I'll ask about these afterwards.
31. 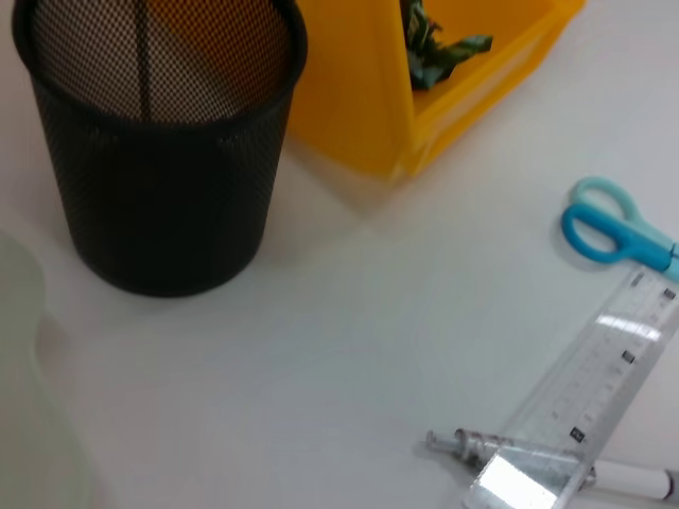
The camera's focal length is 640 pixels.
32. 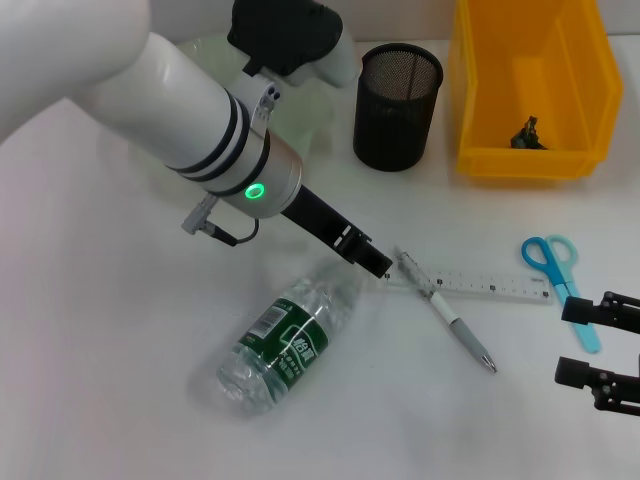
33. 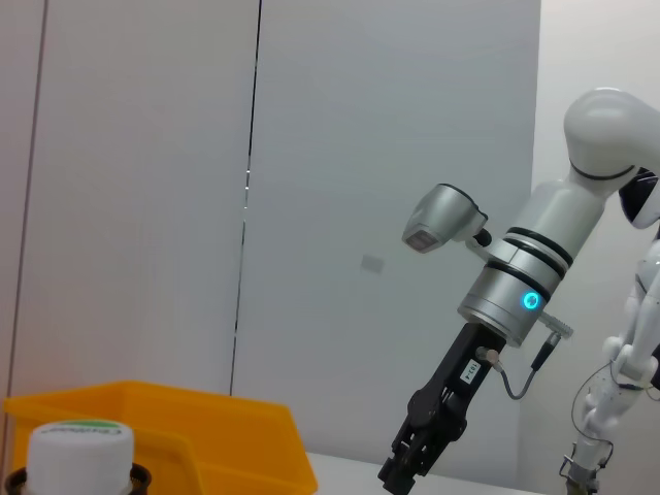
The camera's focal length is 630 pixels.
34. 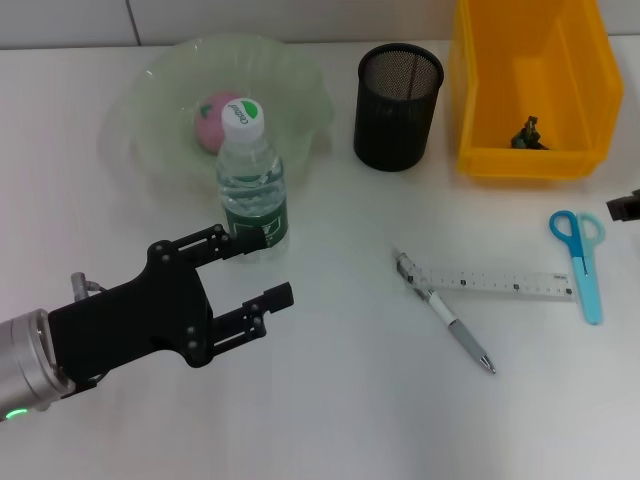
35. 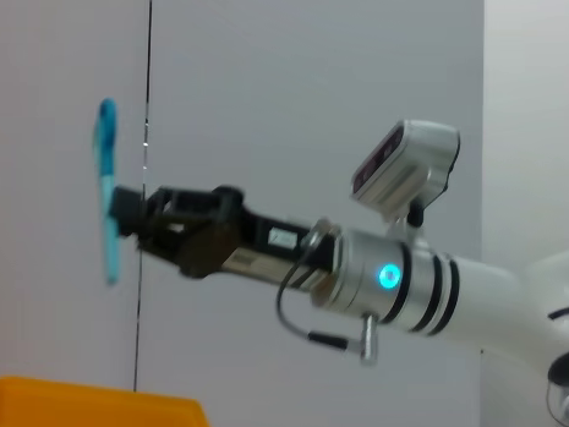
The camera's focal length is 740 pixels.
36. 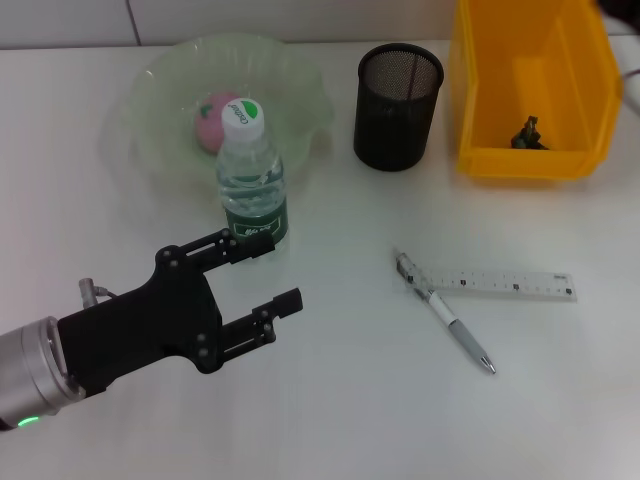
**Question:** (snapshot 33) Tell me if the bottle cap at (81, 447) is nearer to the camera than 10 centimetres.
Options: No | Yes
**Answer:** No

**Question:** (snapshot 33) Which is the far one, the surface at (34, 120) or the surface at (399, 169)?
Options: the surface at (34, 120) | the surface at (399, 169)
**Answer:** the surface at (399, 169)

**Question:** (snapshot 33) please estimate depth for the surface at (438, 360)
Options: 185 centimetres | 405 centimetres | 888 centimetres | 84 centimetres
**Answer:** 84 centimetres

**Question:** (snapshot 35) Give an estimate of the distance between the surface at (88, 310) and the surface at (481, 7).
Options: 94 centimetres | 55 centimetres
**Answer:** 55 centimetres

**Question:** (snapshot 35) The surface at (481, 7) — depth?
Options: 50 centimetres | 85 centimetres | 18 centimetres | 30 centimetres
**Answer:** 85 centimetres

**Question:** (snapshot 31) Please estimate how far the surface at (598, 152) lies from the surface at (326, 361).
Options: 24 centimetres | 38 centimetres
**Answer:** 24 centimetres

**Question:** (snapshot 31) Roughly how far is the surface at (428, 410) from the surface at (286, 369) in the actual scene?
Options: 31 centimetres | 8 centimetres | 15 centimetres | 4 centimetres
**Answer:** 8 centimetres

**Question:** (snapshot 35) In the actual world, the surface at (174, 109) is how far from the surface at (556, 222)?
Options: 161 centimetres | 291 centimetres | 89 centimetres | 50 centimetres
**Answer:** 161 centimetres

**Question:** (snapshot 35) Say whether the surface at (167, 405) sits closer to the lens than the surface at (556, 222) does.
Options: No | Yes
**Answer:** Yes

